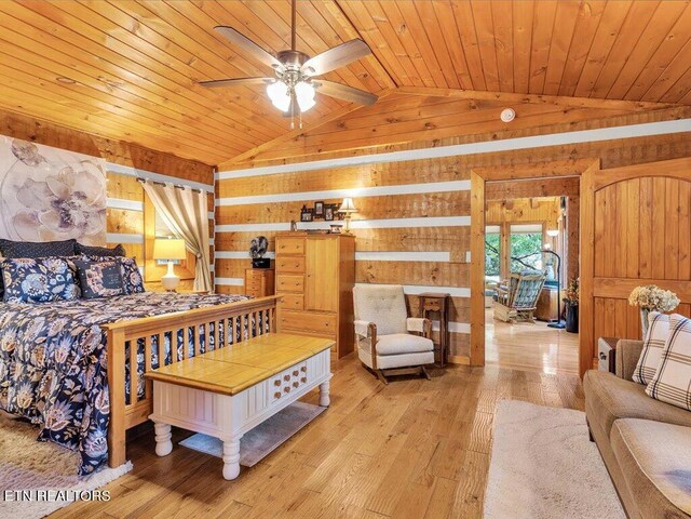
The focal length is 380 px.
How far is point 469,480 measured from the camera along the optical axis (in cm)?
209

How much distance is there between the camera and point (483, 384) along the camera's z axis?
3629mm

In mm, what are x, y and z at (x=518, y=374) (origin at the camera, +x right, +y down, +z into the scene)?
(1804, 1197, 3918)

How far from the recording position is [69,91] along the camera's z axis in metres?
3.51

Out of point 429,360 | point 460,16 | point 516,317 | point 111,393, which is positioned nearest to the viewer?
point 111,393

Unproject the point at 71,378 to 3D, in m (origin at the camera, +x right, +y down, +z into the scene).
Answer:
(-1.54, 0.67, 2.11)

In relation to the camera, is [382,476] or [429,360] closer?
[382,476]

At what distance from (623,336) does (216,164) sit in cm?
563

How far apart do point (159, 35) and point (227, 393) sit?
9.31 feet

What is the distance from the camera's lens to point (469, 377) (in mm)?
3830

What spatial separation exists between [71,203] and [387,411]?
12.9ft

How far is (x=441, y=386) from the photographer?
3.56m

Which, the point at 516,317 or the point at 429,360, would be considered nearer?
the point at 429,360

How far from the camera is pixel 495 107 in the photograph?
13.6 ft

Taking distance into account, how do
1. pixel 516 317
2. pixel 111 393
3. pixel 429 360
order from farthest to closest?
pixel 516 317
pixel 429 360
pixel 111 393

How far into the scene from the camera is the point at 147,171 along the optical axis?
496cm

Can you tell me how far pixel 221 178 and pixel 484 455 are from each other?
5184 millimetres

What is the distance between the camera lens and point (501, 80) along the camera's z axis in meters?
3.74

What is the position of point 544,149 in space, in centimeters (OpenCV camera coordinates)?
(210, -116, 397)

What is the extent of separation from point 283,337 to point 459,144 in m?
2.94

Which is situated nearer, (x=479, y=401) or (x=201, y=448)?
(x=201, y=448)

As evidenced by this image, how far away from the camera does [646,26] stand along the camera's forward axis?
2.45 m

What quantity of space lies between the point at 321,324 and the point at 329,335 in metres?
0.17
